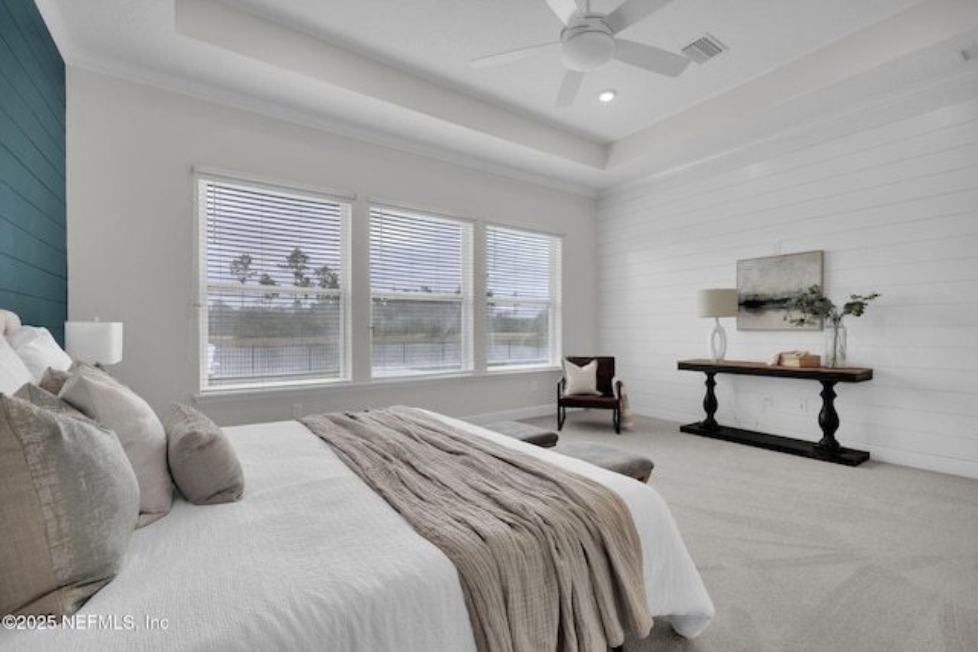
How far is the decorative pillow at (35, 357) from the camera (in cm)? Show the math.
Opposite edges: (26, 325), (58, 370)
True span ≈ 21.6 cm
Span in the image = √((58 - 26)² + (370 - 325)²) = 55 px
Focal length ≈ 460 px
Distance from the camera = focal length × true span / span in the image = 460 × 21.6 / 55 = 180.7 cm
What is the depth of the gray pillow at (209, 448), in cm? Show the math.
Opposite edges: (195, 408), (195, 505)
True span ≈ 30.1 cm
Span in the image = 505 - 408 = 97 px
Distance from the camera = focal length × true span / span in the image = 460 × 30.1 / 97 = 142.7 cm
